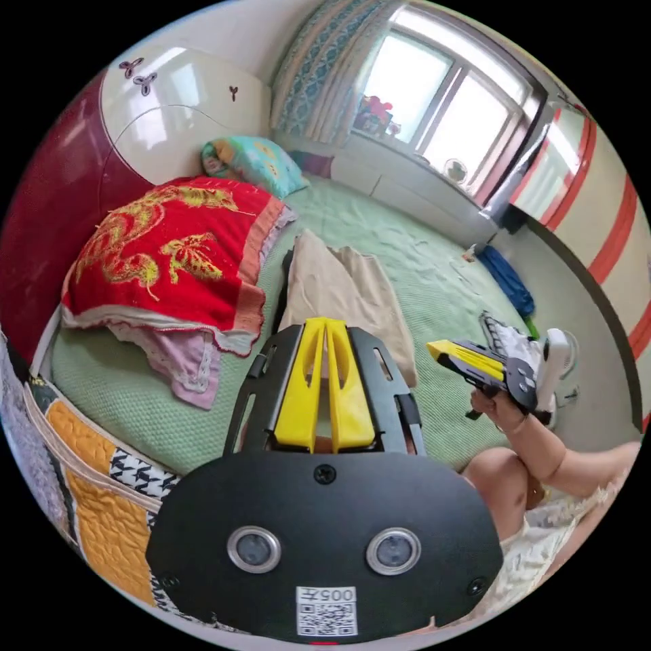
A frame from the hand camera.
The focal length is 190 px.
The spot at 446,321 and the spot at 336,197 differ in depth, and the closer of them is the spot at 446,321.
The spot at 447,270 and the spot at 217,323 differ in depth, and the closer of them is the spot at 217,323.
The spot at 473,273 and the spot at 200,347 differ in depth, and the closer of them is the spot at 200,347.
The spot at 443,215 is at a depth of one hundred seventy-eight centimetres.
The vector from the spot at 443,215 to the spot at 447,270 has a length of one hundred twenty-five centimetres.
